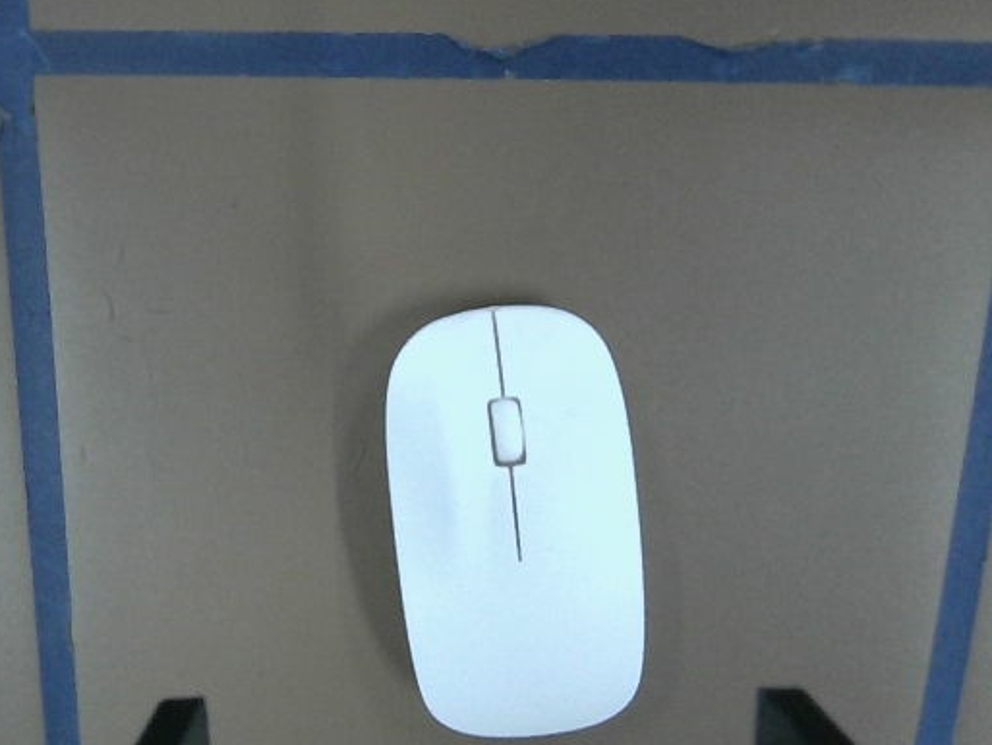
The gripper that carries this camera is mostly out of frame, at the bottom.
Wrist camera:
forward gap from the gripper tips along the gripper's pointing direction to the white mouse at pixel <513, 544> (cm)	5.3
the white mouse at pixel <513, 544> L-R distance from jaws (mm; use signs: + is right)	12
